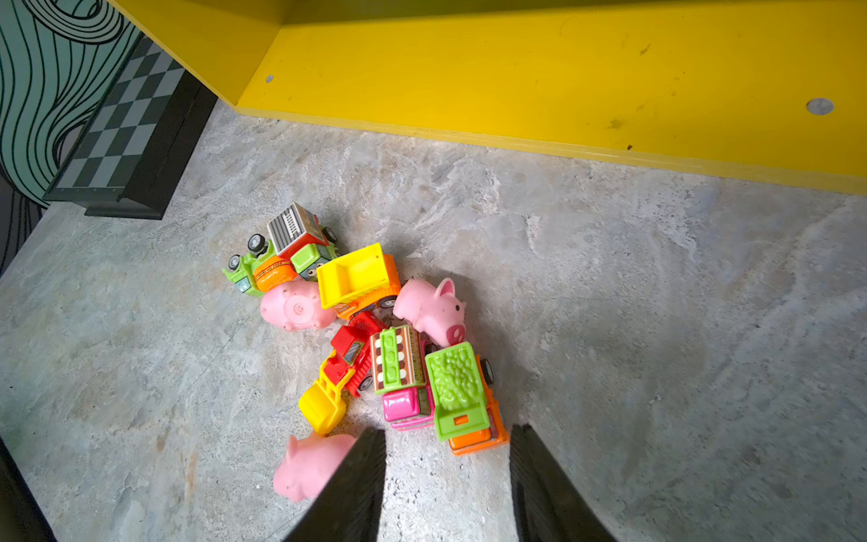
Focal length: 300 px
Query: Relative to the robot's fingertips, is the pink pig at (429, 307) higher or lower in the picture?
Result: In the picture, the pink pig at (429, 307) appears higher than the robot's fingertips.
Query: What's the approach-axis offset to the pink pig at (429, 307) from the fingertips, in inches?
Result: 2.8 inches ahead.
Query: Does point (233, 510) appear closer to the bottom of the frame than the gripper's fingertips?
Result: Yes.
